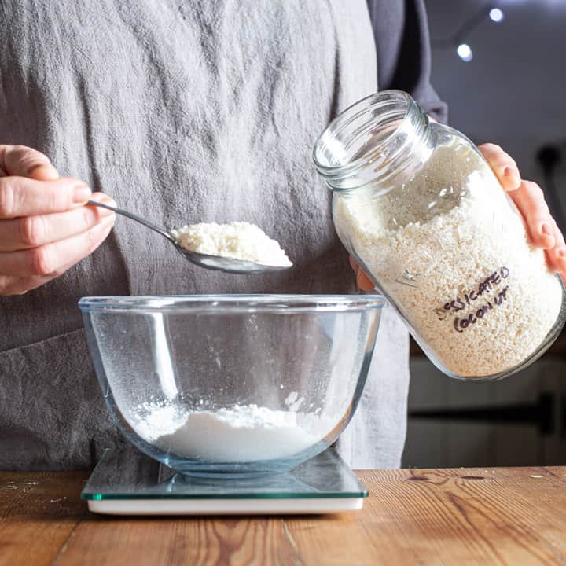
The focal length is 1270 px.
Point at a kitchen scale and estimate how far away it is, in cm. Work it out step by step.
Pixel: (220, 496)
Endpoints: (86, 486), (366, 491)
Apparent size = √((366 − 86)² + (491 − 486)²) = 280 px
Physical size ≈ 16.7 cm
Depth = focal length × physical size / apparent size = 1270 × 16.7 / 280 = 75.7 cm
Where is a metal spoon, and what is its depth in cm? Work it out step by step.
Pixel: (200, 257)
Endpoints: (88, 202), (288, 268)
Apparent size = √((288 − 88)² + (268 − 202)²) = 211 px
Physical size ≈ 14.2 cm
Depth = focal length × physical size / apparent size = 1270 × 14.2 / 211 = 85.5 cm
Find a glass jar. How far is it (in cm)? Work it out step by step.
Pixel: (439, 237)
Endpoints: (349, 109), (526, 364)
Apparent size = √((526 − 349)² + (364 − 109)²) = 310 px
Physical size ≈ 20.1 cm
Depth = focal length × physical size / apparent size = 1270 × 20.1 / 310 = 82.3 cm
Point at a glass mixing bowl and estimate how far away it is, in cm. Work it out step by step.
Pixel: (232, 375)
Endpoints: (97, 375), (366, 373)
Apparent size = √((366 − 97)² + (375 − 373)²) = 269 px
Physical size ≈ 16.4 cm
Depth = focal length × physical size / apparent size = 1270 × 16.4 / 269 = 77.4 cm
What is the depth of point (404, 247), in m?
0.82
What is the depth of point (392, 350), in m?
1.05
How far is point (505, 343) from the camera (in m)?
0.82
